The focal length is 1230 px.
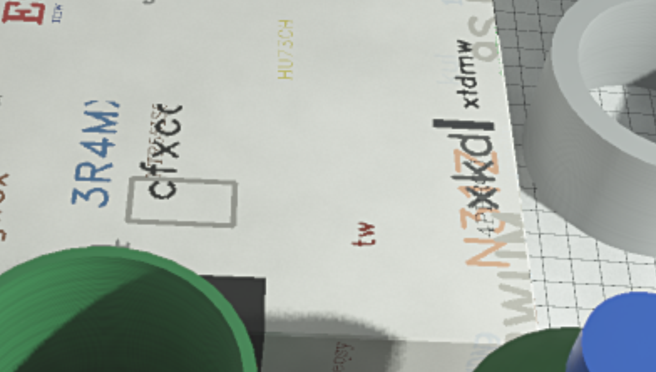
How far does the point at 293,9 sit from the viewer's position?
43.2 centimetres

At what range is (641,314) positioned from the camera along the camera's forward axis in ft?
0.834

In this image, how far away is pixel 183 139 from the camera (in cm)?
39.0

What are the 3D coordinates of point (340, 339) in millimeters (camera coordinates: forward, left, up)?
(352, -4, -44)

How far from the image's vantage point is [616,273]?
44.3 centimetres

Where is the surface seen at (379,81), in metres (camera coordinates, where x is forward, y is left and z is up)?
(0.414, -0.017, 0.035)

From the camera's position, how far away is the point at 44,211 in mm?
368

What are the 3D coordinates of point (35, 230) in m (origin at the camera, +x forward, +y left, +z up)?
(0.364, 0.086, -0.013)

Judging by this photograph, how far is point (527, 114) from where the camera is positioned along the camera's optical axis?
0.475 meters

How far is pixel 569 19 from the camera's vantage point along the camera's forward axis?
453 millimetres

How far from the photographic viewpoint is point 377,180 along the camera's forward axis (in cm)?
38.8

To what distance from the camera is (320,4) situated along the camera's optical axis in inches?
17.11
